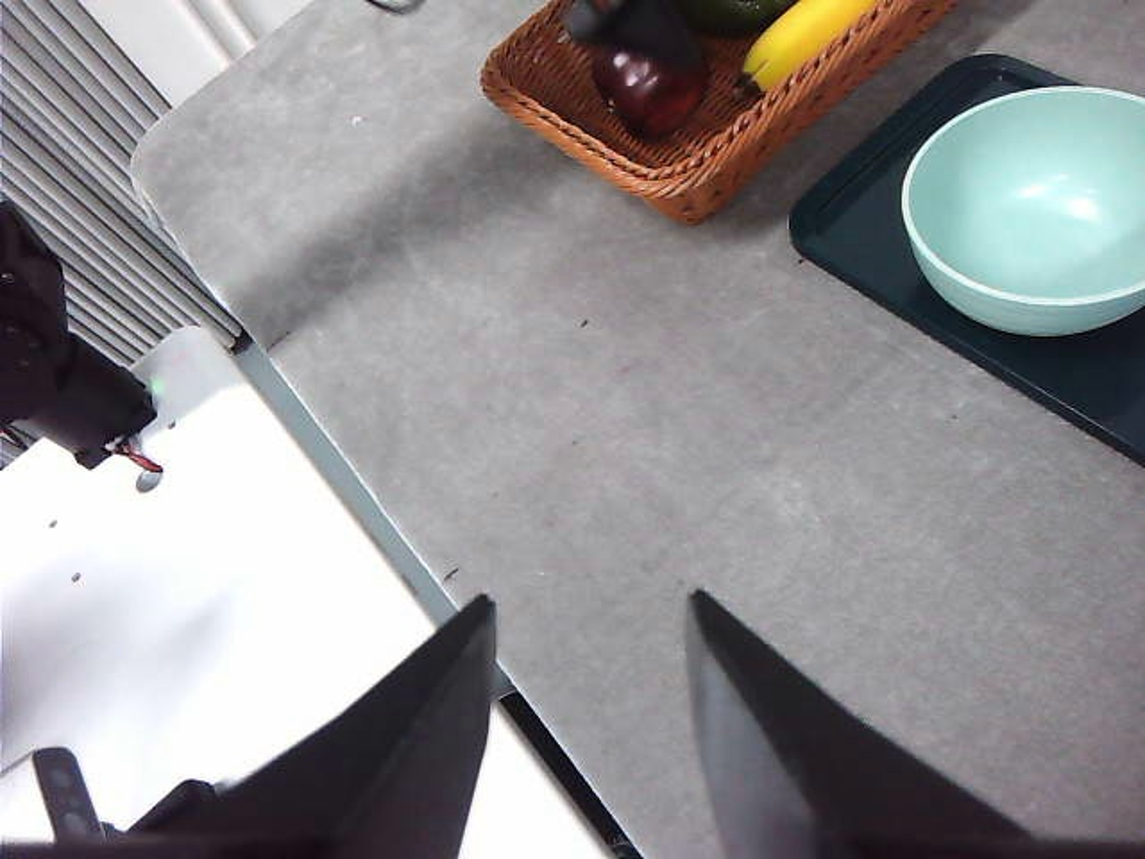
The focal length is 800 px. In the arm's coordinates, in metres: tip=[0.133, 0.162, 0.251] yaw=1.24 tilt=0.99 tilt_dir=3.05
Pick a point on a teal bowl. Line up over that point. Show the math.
Teal bowl: at (1024, 192)
Where the gripper would land: (786, 827)
Offset right in the image ≈ 0.150 m
Offset up in the image ≈ 0.271 m
Image right, in the arm's axes = (cos(yaw), sin(yaw)) = (cos(1.24), sin(1.24)) = (0.325, 0.946)
Image up, in the arm's axes = (-sin(yaw), cos(yaw)) = (-0.946, 0.325)
Move = offset right × image right + offset up × image up = 0.150 × (0.325, 0.946) + 0.271 × (-0.946, 0.325) = (-0.208, 0.230) m
New position = tip + move = (0.133, 0.162) + (-0.208, 0.230) = (-0.075, 0.392) m
Length of the move = √((-0.208)² + 0.230²) = 0.310 m
Lined up to begin with (within 0.02 m)? 0.310 ≥ 0.02, so no
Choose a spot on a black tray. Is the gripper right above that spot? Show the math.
Black tray: at (1086, 376)
Where the gripper would land: (786, 827)
Offset right in the image ≈ 0.151 m
Offset up in the image ≈ 0.172 m
Image right, in the arm's axes = (cos(yaw), sin(yaw)) = (cos(1.24), sin(1.24)) = (0.325, 0.946)
Image up, in the arm's axes = (-sin(yaw), cos(yaw)) = (-0.946, 0.325)
Move = offset right × image right + offset up × image up = 0.151 × (0.325, 0.946) + 0.172 × (-0.946, 0.325) = (-0.114, 0.199) m
New position = tip + move = (0.133, 0.162) + (-0.114, 0.199) = (0.019, 0.361) m
Length of the move = √((-0.114)² + 0.199²) = 0.229 m
Lined up (within 0.02 m)? 0.229 ≥ 0.02, so no
